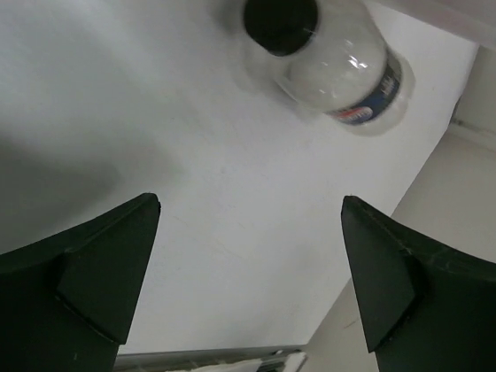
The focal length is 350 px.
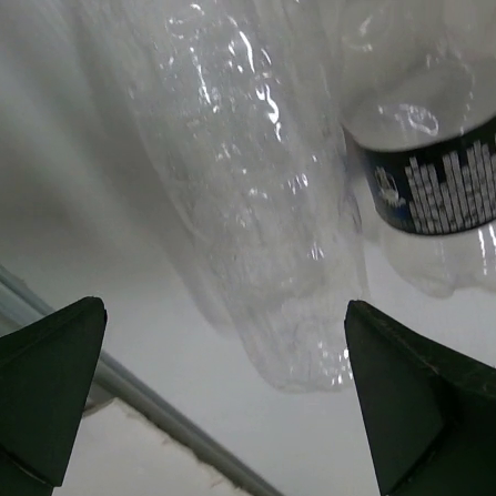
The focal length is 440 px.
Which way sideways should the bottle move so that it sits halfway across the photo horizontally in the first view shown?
Left.
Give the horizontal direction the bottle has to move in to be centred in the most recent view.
Left.
